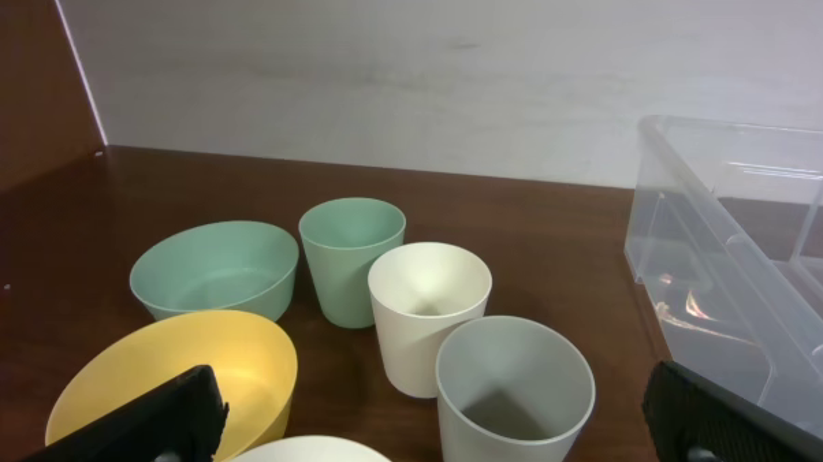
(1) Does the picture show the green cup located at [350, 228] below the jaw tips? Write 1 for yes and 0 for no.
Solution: 0
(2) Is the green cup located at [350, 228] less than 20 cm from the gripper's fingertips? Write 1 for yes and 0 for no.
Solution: 0
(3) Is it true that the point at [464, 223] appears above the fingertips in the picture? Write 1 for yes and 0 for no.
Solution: 1
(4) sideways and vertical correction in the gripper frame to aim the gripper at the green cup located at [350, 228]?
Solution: left: 7.4 cm and down: 9.0 cm
